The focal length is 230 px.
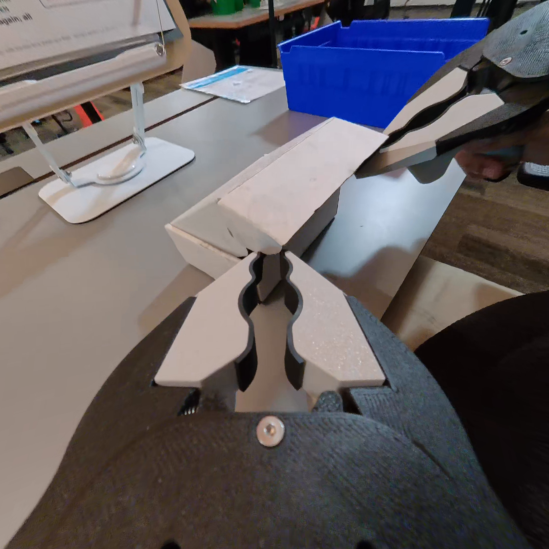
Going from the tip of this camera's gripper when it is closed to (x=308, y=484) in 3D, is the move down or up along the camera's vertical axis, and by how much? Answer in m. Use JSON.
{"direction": "down", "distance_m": 0.053}

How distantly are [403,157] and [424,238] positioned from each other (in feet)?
0.324

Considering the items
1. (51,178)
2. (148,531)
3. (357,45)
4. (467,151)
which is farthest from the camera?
(357,45)

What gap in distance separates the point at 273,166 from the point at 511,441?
227 millimetres

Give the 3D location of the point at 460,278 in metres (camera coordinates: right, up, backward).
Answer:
(0.249, -0.006, -0.309)

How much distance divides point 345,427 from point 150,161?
1.590 ft

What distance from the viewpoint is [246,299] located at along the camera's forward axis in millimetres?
94

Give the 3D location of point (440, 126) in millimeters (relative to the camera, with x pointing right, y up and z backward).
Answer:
(126, 112, -174)

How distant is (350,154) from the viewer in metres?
0.174

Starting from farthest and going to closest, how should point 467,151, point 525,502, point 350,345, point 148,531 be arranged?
1. point 467,151
2. point 525,502
3. point 350,345
4. point 148,531

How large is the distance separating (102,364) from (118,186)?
0.969 feet

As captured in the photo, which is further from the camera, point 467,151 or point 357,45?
point 357,45

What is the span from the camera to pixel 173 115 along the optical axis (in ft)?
1.778

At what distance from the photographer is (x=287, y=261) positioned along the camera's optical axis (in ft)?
0.391

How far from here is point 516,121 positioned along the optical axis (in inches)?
6.00

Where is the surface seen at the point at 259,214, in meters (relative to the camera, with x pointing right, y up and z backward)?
(-0.008, 0.034, -0.132)

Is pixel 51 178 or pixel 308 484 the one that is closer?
pixel 308 484

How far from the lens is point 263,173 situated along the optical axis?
14.9 centimetres

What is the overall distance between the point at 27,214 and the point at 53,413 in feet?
1.091

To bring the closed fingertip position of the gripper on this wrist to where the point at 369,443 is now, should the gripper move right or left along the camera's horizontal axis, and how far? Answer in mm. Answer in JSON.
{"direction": "right", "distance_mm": 20}

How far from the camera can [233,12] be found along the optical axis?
204.0 centimetres

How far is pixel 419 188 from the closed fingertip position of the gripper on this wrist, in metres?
0.256

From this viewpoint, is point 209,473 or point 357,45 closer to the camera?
point 209,473

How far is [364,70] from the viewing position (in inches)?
14.12

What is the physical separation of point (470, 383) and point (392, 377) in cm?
18.0

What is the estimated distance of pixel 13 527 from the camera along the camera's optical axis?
0.141 meters

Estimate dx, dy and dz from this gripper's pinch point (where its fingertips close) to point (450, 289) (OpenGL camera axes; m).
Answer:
(0.227, -0.033, -0.144)
